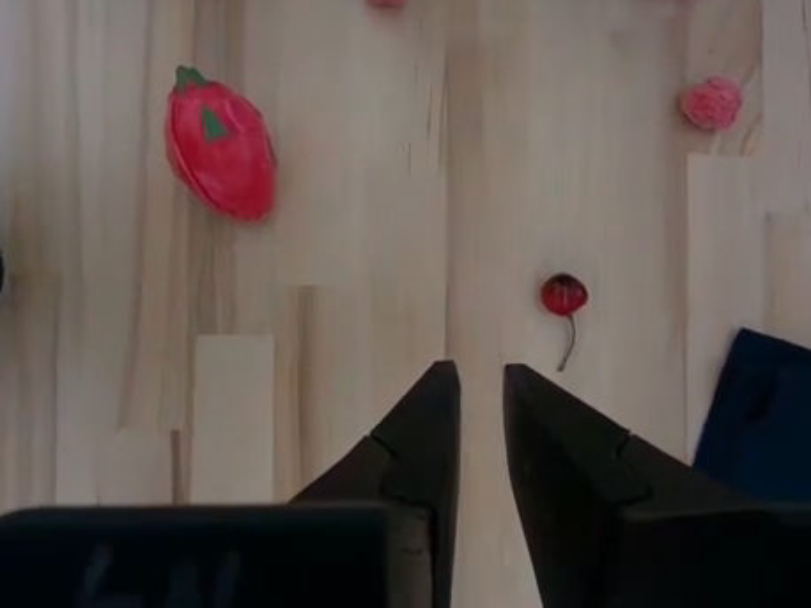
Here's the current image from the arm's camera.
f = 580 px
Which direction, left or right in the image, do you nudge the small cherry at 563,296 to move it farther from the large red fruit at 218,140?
right

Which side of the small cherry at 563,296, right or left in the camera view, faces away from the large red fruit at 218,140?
right

